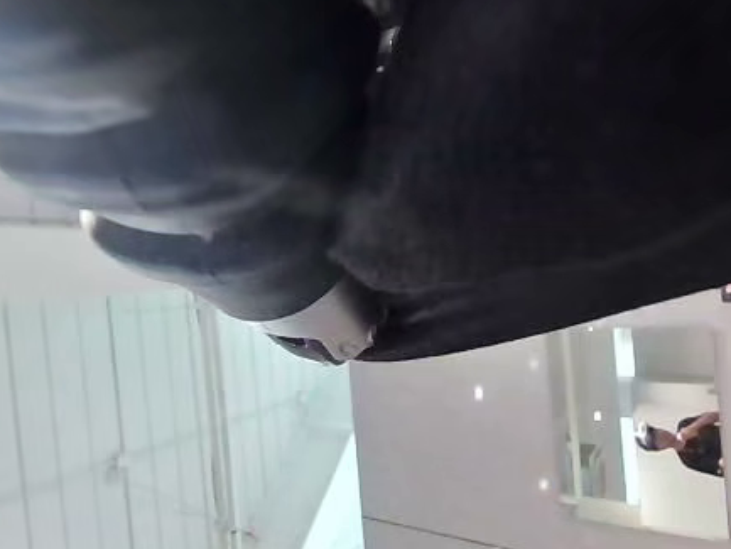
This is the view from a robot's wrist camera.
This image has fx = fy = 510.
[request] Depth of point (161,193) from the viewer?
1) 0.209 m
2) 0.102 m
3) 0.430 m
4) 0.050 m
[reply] 2)
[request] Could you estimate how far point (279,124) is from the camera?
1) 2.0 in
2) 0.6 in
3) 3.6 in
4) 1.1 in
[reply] 3)
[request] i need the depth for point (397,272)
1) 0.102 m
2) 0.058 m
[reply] 1)
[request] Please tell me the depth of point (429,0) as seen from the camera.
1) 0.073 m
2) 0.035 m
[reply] 1)
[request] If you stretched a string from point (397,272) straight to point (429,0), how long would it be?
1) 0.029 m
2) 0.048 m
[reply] 2)
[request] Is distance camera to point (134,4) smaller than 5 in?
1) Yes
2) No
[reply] 1)
